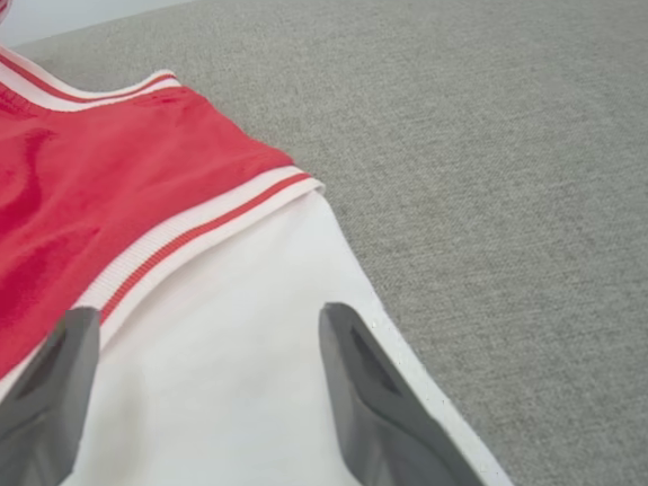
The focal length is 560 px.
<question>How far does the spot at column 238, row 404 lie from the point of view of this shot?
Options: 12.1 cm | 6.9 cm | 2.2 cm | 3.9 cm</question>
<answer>12.1 cm</answer>
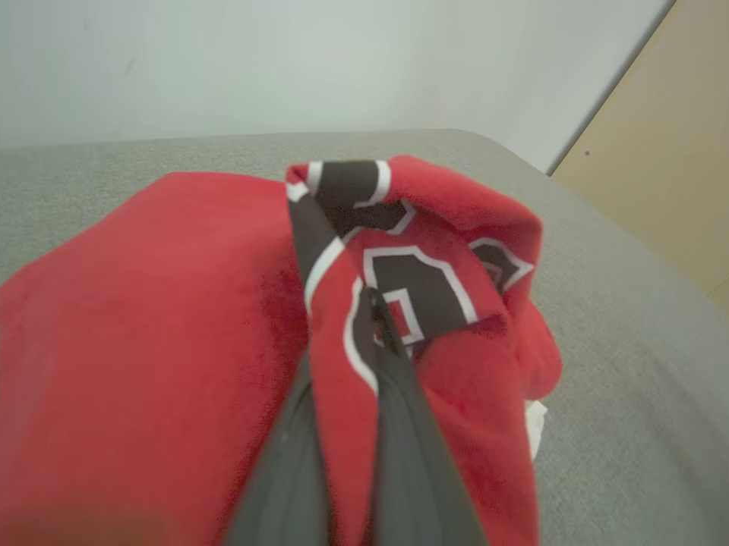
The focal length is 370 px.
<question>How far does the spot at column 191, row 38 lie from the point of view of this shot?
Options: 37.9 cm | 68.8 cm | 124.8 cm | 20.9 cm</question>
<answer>37.9 cm</answer>
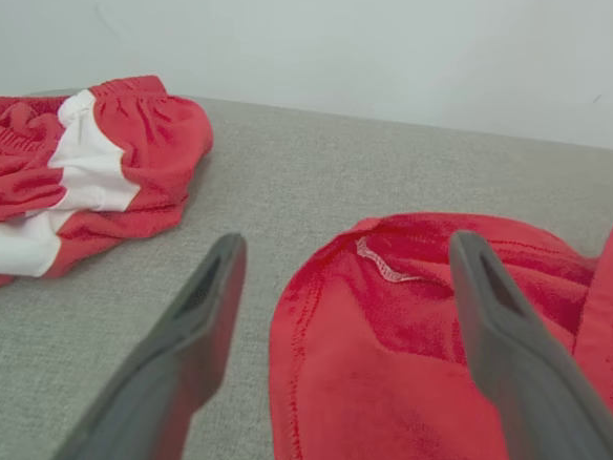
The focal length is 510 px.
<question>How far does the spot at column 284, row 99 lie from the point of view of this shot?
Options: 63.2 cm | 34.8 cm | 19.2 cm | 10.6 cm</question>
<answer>63.2 cm</answer>
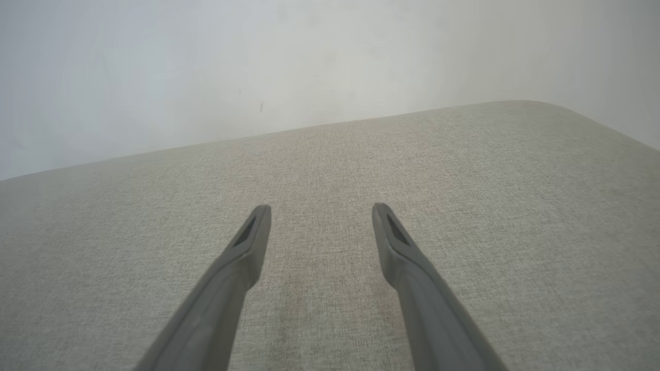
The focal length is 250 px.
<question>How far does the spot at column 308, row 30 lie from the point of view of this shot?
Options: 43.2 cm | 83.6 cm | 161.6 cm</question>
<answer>43.2 cm</answer>
